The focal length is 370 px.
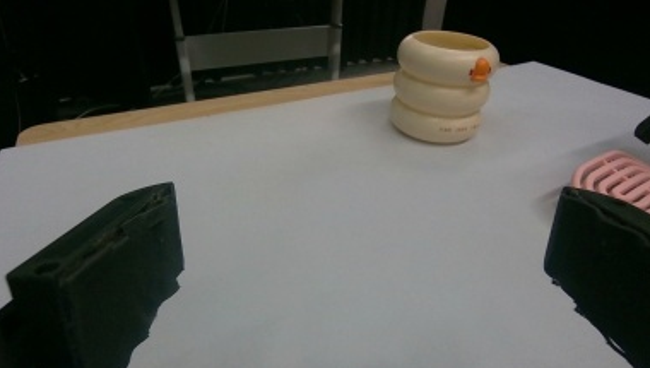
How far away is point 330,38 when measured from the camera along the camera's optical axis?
1.83 m

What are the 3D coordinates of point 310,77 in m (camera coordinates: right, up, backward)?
(-0.087, 0.637, -2.226)

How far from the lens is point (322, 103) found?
48.0 cm

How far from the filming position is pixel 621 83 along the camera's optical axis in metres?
0.98

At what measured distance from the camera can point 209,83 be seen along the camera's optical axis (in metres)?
2.12

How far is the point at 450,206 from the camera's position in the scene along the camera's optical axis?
0.31 meters

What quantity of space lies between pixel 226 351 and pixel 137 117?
1.184 ft

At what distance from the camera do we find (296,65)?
2.25 meters

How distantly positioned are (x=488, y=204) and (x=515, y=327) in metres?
0.12

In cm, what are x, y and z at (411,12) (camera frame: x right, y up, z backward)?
(58.7, 116.2, -250.5)

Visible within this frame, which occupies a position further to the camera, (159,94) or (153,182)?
(159,94)

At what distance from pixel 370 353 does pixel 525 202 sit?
0.21 metres

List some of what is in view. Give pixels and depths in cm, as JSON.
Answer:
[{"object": "cream holder", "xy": [445, 86], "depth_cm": 36.3}, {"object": "brush", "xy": [628, 180], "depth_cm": 29.9}]

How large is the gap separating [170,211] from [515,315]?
0.22 m

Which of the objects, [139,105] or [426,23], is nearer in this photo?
[139,105]

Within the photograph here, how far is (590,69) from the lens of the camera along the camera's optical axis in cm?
104.6

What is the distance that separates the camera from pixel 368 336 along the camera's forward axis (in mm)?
209

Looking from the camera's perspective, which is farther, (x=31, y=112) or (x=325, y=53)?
(x=325, y=53)
